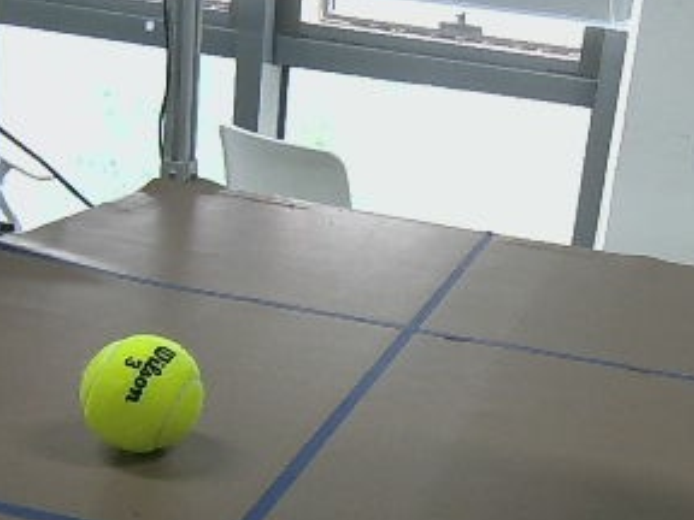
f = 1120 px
In camera coordinates, the ball has a depth of 62.9 cm.
A grasp on the ball requires a jaw opening of about 6.8 cm.
